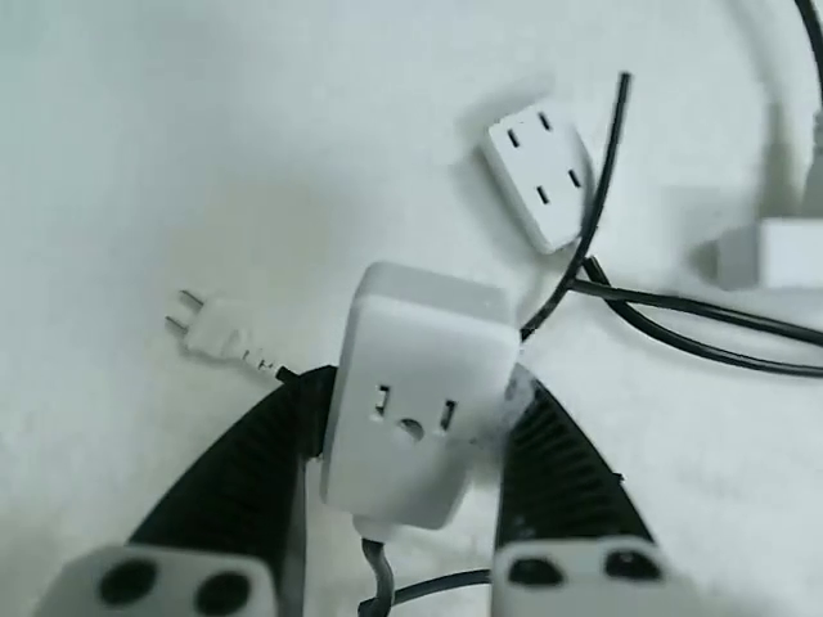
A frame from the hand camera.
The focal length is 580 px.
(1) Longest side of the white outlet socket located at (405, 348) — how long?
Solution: 2.1 inches
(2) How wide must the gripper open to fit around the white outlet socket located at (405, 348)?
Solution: 1.4 inches
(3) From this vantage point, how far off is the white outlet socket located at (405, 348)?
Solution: 4.3 inches
